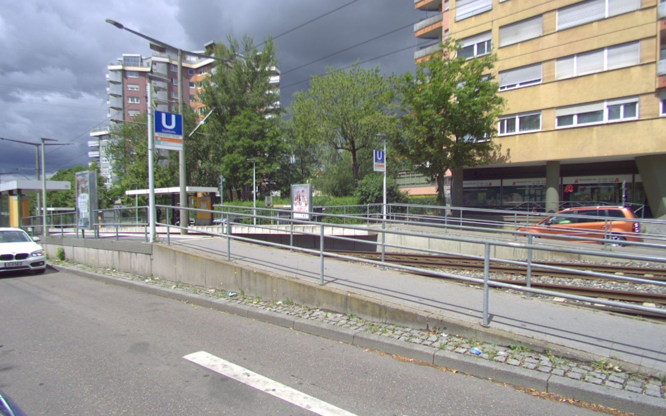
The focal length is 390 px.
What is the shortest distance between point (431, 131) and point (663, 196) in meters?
12.4

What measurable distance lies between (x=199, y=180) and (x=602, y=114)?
44953 millimetres

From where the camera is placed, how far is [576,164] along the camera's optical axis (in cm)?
2620

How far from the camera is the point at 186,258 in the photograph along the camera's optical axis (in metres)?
8.00

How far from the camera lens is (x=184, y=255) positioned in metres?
8.10

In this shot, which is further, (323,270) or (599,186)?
(599,186)

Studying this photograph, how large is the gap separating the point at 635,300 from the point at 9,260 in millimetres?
15168

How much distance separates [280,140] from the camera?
49.6m

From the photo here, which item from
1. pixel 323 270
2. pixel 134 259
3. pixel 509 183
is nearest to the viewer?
pixel 323 270

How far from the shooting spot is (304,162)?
214 feet

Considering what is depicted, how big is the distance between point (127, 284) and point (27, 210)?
15.4 metres

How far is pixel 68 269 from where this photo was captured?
37.9 feet

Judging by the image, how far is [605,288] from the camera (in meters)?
7.58

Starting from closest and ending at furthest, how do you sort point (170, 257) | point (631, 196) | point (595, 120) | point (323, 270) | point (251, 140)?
point (323, 270), point (170, 257), point (595, 120), point (631, 196), point (251, 140)

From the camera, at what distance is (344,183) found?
155 feet

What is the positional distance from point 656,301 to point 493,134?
16726mm

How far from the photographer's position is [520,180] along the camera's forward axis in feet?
91.7

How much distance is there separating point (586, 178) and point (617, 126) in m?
4.97

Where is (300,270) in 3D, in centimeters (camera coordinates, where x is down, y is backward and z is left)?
(105, -670, 57)

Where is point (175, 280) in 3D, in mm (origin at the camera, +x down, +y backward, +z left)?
(1550, -8364, 3467)

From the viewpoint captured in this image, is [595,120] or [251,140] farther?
[251,140]

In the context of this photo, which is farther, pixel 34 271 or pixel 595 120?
pixel 595 120

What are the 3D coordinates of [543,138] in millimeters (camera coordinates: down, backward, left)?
(-3989, -23767, -12502)
